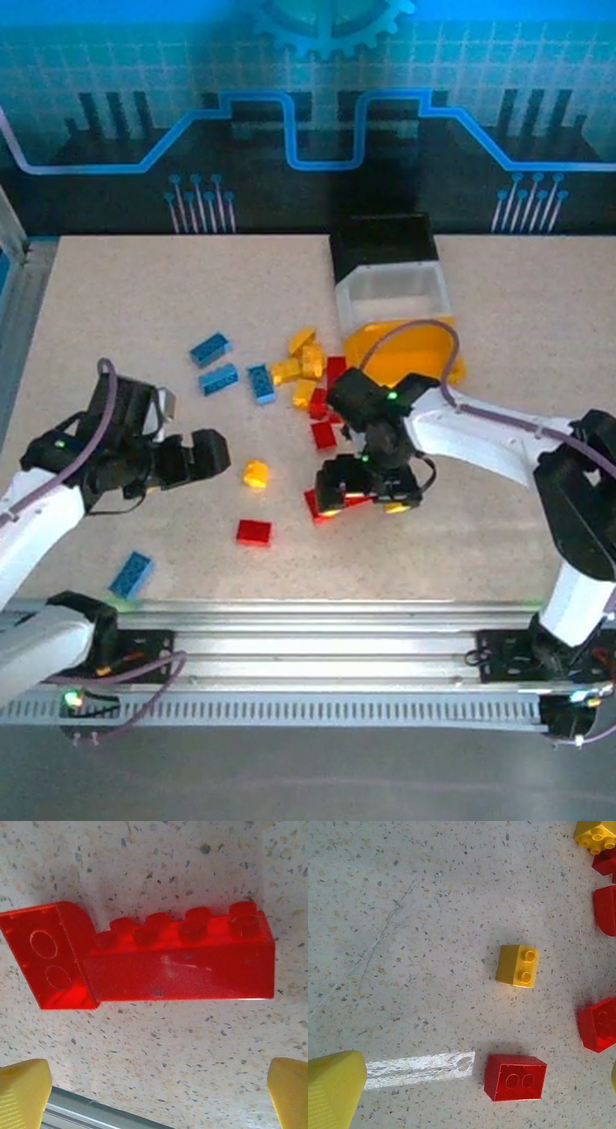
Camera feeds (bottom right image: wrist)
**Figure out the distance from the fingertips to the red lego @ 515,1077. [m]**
0.128

